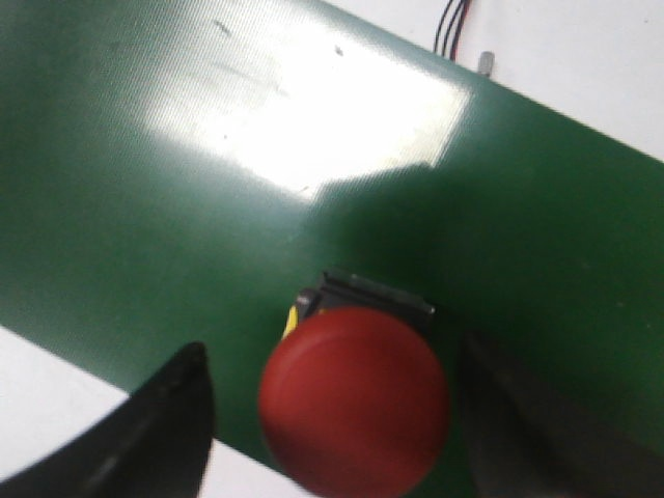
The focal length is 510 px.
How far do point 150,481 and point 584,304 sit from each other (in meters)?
0.141

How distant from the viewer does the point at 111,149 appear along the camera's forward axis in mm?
178

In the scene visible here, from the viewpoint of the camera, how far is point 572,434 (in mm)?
73

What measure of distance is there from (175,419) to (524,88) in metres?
0.205

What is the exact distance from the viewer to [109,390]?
0.258 m

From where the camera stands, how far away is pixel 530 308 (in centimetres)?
16.7

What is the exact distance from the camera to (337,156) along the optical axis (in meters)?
0.170

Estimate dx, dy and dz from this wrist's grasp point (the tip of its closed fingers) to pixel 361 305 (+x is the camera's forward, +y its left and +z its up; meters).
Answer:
(0.031, -0.006, 0.012)

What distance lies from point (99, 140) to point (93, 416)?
0.500 ft

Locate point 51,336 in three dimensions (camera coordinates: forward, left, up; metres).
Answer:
(0.183, 0.099, -0.035)

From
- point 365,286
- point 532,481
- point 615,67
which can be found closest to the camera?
point 532,481

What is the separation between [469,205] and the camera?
0.167m

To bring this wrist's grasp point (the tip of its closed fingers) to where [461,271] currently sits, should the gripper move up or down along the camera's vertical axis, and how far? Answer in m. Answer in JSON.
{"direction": "up", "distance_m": 0.021}

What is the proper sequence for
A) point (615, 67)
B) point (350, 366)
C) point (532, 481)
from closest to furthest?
point (532, 481) < point (350, 366) < point (615, 67)

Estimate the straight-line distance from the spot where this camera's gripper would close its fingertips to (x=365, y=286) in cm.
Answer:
4.8

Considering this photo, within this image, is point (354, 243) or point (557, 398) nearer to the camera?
point (557, 398)

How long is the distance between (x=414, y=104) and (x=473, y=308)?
0.070m

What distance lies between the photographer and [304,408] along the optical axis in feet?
0.352

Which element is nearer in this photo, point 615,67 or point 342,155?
point 342,155

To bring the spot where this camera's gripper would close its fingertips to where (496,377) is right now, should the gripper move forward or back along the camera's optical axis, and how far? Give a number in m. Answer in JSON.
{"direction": "back", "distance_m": 0.026}

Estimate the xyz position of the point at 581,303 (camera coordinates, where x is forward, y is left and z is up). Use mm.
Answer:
(165, -81, -21)

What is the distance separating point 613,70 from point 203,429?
0.731 ft

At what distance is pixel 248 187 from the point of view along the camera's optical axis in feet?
0.569

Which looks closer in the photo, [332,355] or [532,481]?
[532,481]

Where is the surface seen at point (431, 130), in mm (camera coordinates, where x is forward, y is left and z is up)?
(167, -33, 35)

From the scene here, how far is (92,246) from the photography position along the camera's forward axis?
180 millimetres

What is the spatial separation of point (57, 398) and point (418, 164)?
0.218 m
